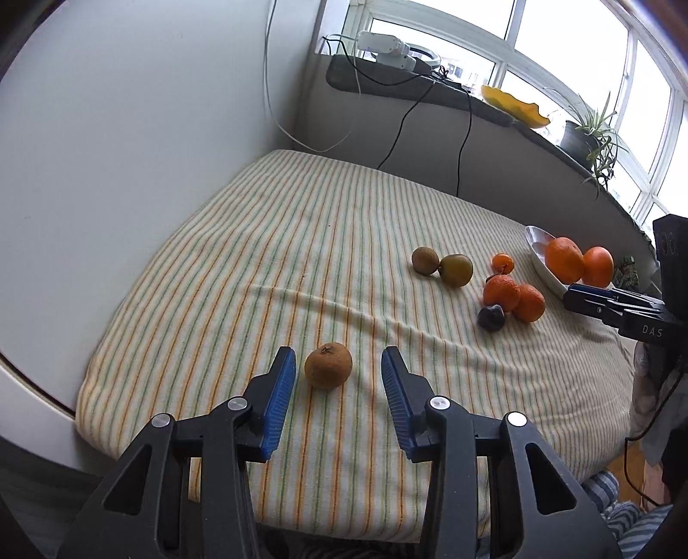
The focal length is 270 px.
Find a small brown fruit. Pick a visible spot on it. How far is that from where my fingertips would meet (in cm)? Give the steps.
Where the fingertips would meet: pixel (338, 354), depth ~ 13.1 cm
Small brown fruit: pixel (328, 366), depth ~ 13.5 cm
Ahead = object depth - fingertip depth = 13.5 - 13.1 = 0.4 cm
Right of the fingertips ~ -0.5 cm
Down from the fingertips ~ 0.8 cm
Distance = sqrt(ahead**2 + right**2 + down**2) = sqrt(0.4**2 + (-0.5)**2 + 0.8**2) = 1.0 cm
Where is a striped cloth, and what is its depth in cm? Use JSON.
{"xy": [258, 258], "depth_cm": 21.2}
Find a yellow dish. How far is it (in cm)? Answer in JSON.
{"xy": [514, 105], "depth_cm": 40.2}
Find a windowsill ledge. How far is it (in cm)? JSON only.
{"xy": [430, 86], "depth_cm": 40.3}
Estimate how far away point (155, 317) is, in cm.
15.1
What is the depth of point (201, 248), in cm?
20.7
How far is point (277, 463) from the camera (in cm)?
11.1
